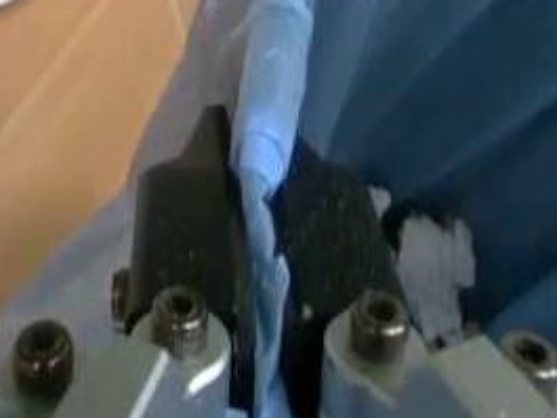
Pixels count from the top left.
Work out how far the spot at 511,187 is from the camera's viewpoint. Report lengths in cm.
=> Approximately 27.3cm.
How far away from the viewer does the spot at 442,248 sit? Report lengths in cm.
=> It's about 29.0cm away.
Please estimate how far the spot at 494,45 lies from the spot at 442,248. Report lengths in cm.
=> It comes to 8.0cm.
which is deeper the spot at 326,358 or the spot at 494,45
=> The spot at 494,45 is farther.
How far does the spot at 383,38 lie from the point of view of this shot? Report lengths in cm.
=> The depth is 21.6cm.
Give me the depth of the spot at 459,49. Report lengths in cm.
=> About 22.9cm from the camera.
